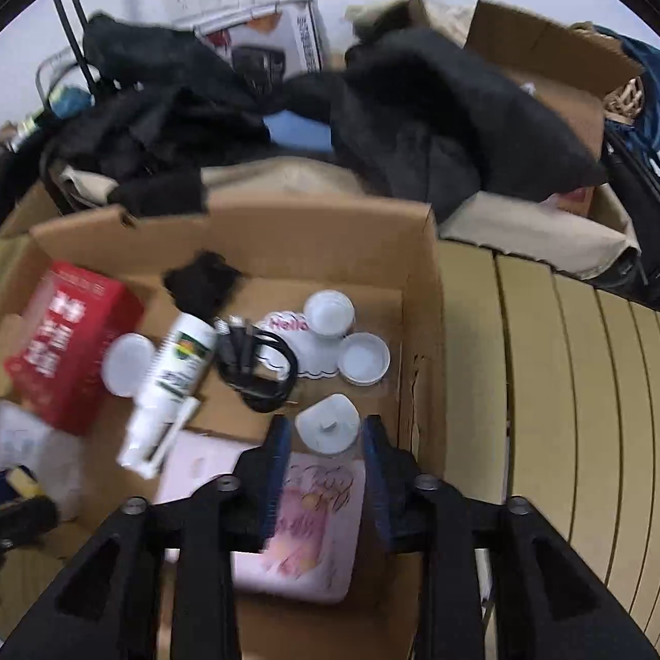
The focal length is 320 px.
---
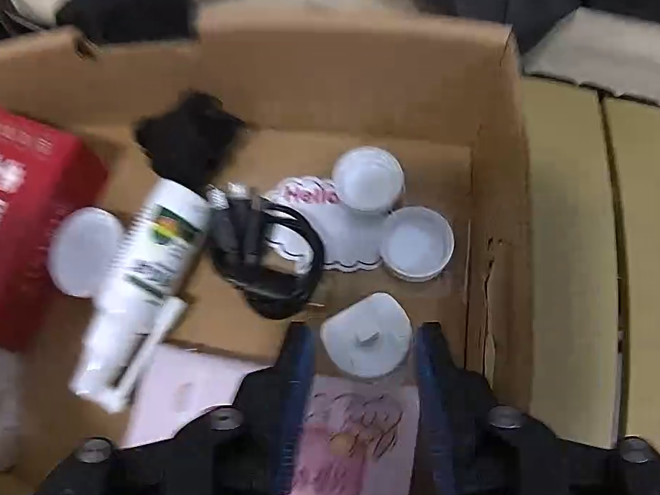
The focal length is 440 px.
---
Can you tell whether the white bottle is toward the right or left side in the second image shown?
left
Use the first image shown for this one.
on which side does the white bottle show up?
left
